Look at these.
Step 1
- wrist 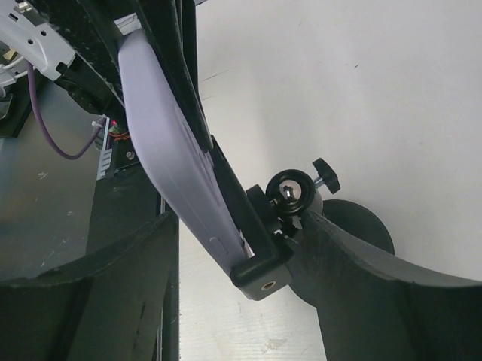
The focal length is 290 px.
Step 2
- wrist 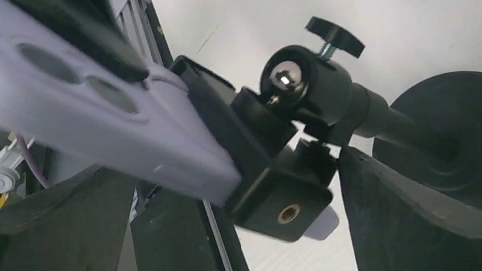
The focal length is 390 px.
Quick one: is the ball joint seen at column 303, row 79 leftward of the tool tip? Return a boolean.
false
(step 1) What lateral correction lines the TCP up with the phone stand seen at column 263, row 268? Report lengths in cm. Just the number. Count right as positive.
+1.1
